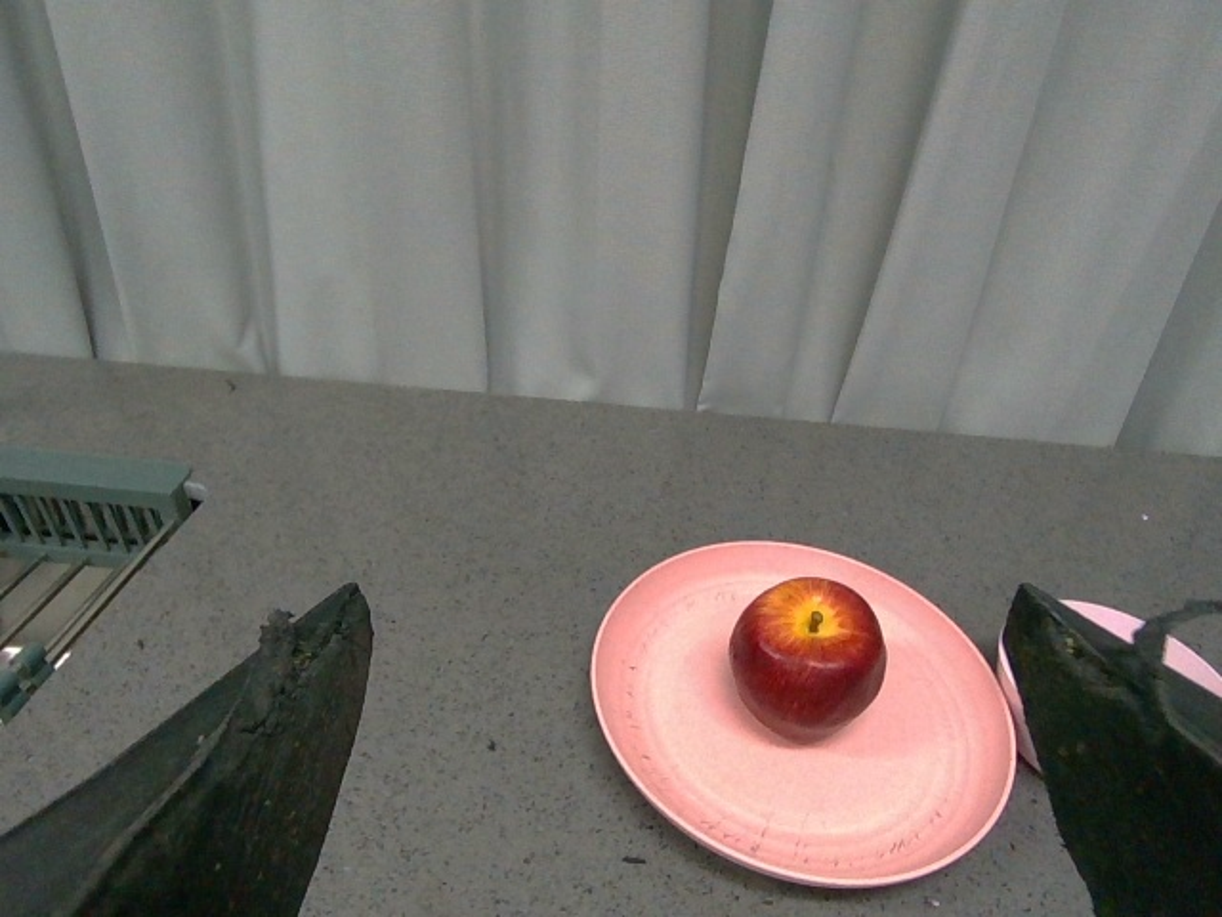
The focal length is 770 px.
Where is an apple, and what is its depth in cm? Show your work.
Position in the image: (808, 650)
Endpoints: (741, 700), (873, 612)
Size in pixels = sqrt((873 - 741)^2 + (700 - 612)^2) = 159 px
True size: about 8.2 cm
Distance from the camera = focal length * true size / size in pixels = 770 * 8.2 / 159 = 39.7 cm
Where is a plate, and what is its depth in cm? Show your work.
Position in the image: (881, 803)
Endpoints: (606, 616), (999, 812)
Size in pixels = sqrt((999 - 606)^2 + (812 - 616)^2) = 439 px
True size: about 22.3 cm
Distance from the camera = focal length * true size / size in pixels = 770 * 22.3 / 439 = 39.1 cm
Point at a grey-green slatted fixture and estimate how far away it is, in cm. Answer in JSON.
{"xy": [73, 511], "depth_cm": 60.4}
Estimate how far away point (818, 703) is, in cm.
37.6
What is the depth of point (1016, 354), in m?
0.672
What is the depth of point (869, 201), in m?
0.611
